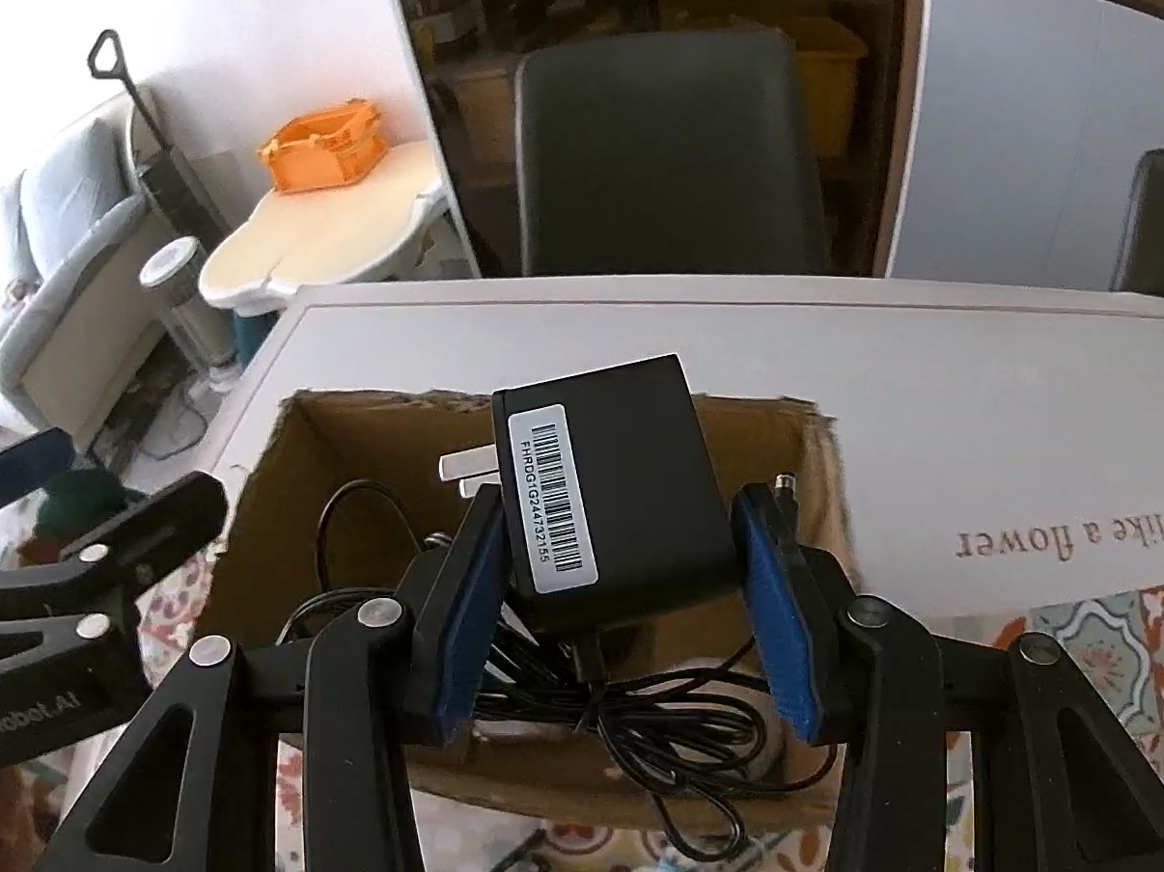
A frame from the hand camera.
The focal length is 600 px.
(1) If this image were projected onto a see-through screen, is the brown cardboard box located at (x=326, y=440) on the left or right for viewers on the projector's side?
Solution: left
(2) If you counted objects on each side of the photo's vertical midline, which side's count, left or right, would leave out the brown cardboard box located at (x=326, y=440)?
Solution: right
